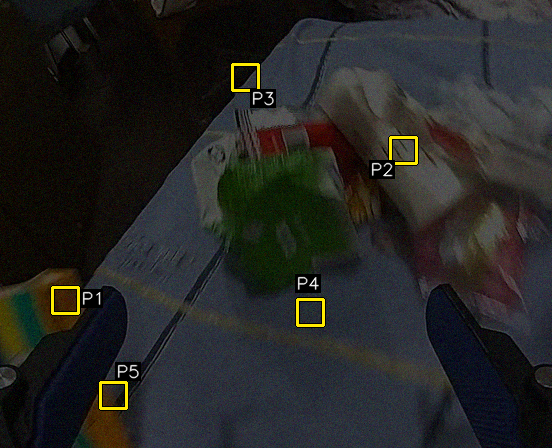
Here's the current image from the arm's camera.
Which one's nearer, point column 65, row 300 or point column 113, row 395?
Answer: Point column 65, row 300
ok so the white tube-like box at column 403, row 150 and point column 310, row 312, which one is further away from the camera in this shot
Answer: Point column 310, row 312
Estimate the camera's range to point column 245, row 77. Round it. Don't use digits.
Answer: One hundred forty-three centimetres
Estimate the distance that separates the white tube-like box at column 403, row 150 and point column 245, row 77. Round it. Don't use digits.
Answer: One hundred thirty-five centimetres
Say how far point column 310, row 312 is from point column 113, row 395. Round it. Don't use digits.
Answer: Thirteen centimetres
